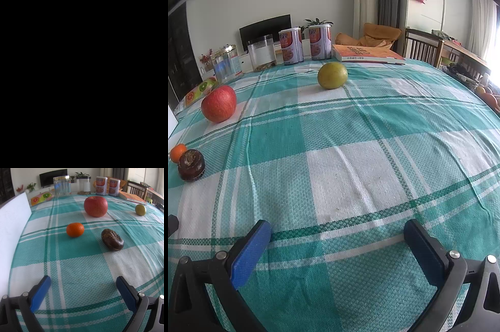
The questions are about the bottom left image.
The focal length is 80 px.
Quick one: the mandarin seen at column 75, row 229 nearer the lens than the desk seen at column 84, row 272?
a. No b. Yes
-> a. No
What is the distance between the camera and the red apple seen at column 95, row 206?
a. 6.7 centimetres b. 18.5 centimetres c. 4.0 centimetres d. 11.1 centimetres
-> b. 18.5 centimetres
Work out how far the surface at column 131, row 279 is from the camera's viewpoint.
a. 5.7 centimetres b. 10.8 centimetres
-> b. 10.8 centimetres
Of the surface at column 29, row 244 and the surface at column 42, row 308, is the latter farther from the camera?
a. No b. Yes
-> a. No
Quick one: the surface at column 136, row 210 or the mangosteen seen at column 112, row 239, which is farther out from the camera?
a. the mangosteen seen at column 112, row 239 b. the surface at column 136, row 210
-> b. the surface at column 136, row 210
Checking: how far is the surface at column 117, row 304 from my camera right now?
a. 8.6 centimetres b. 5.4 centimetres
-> a. 8.6 centimetres
